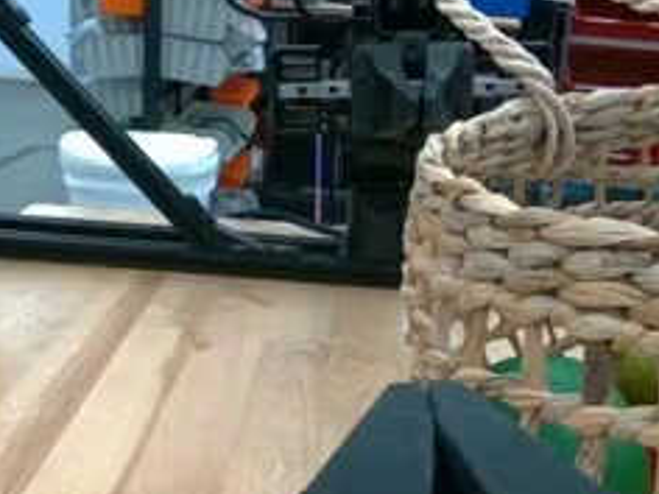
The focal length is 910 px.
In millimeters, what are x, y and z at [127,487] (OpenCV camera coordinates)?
(-99, 118, 440)

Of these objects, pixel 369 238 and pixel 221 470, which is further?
pixel 369 238

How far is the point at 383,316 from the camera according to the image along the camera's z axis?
696 millimetres

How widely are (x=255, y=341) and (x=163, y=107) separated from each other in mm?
2256

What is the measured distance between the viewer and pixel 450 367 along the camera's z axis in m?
0.262

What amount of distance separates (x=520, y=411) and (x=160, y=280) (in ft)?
1.753

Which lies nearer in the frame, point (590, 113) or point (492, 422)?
point (492, 422)

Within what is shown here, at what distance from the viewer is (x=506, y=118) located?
372mm

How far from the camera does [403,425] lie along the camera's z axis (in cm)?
9.0

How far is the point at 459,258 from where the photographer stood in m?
0.260

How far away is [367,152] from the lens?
72.5 cm

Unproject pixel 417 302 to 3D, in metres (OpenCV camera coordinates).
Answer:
(0.028, 0.018, 0.290)

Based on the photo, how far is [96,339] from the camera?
0.615m

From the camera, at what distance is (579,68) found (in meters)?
4.002

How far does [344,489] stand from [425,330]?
0.686 ft

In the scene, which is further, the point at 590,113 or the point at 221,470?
the point at 221,470

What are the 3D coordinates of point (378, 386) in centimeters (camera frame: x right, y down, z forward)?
(3.1, 8.9, 57.3)

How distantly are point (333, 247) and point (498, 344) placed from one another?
551mm

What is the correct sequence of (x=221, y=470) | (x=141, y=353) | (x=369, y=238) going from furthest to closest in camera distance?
(x=369, y=238), (x=141, y=353), (x=221, y=470)

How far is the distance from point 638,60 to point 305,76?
374.9 centimetres

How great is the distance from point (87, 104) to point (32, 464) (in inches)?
13.83

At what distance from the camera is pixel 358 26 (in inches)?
25.42

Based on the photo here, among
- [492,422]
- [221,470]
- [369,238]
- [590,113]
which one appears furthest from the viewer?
[369,238]
